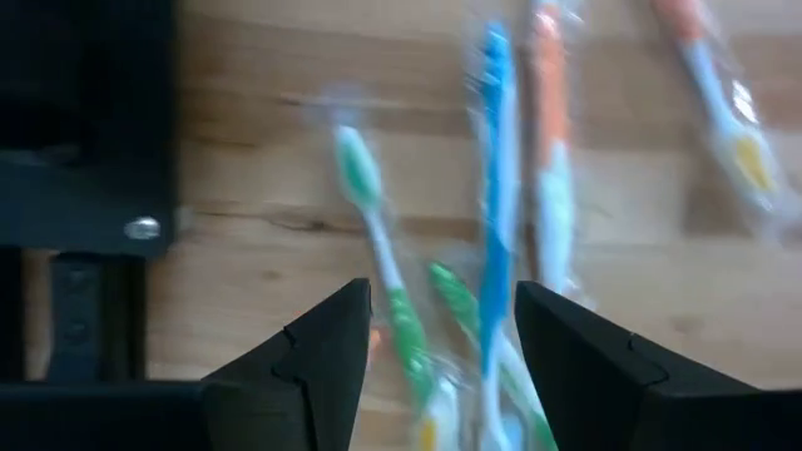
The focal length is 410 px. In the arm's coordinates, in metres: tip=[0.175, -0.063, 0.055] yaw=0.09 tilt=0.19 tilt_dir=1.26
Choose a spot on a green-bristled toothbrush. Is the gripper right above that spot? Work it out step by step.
Green-bristled toothbrush: pixel (453, 288)
Where the gripper would land: (418, 253)
Offset right in the picture ≈ 0.014 m
Offset up in the picture ≈ -0.014 m
Picture right, in the arm's axes = (cos(yaw), sin(yaw)) = (cos(0.09), sin(0.09)) = (0.996, 0.090)
Picture up, in the arm's axes = (-sin(yaw), cos(yaw)) = (-0.090, 0.996)
Move = offset right · picture right + offset up · picture up = 0.014 · (0.996, 0.090) + (-0.014) · (-0.090, 0.996) = (0.015, -0.013) m
Target = tip + move = (0.175, -0.063) + (0.015, -0.013) = (0.190, -0.076) m
Length of the move = √(0.015² + (-0.013)²) = 0.01985 m
Lined up (within 0.02 m)? 0.01985 < 0.02, so yes
